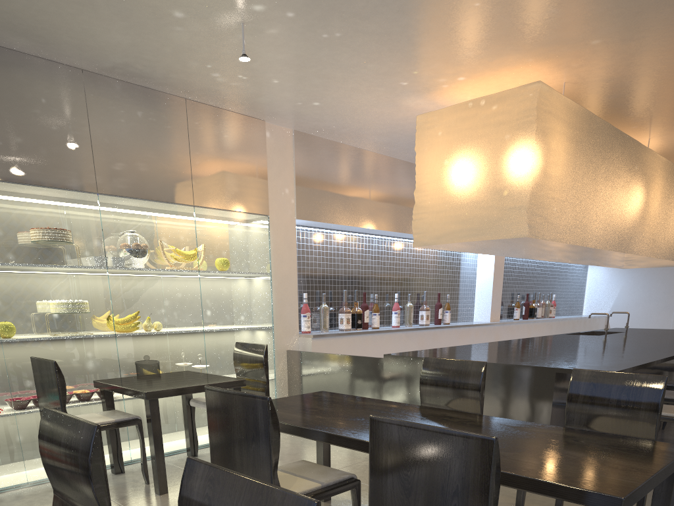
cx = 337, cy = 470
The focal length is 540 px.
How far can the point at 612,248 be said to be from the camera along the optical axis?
2.21m

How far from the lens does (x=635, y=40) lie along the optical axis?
57.4 inches

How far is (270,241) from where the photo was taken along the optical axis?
223 cm

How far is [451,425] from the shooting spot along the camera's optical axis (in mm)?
1108

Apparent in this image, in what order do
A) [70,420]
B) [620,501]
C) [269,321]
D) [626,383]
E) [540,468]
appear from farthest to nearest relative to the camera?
[269,321]
[626,383]
[540,468]
[70,420]
[620,501]

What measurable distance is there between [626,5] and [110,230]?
1.54 m

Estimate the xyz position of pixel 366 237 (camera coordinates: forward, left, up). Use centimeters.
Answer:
(279, -15, 120)

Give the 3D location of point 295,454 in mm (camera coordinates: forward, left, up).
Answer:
(2091, 159, 64)

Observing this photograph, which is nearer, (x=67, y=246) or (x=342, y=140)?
(x=67, y=246)

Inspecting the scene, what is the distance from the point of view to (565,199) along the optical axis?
1825mm

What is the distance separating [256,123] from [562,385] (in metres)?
1.51

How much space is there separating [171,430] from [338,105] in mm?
1317

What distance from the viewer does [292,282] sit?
235cm

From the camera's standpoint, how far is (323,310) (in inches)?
101

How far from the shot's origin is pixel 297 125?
2144 millimetres

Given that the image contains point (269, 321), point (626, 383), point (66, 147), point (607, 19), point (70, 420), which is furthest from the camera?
point (269, 321)

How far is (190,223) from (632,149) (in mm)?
1753

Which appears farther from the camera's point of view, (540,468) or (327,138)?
(327,138)

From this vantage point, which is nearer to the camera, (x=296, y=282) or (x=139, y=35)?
(x=139, y=35)

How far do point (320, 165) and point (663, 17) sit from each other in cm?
133

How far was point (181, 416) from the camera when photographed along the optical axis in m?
2.09

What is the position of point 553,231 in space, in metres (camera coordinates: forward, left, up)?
(1.81, -0.72, 0.80)

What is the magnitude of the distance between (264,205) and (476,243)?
2.91 ft
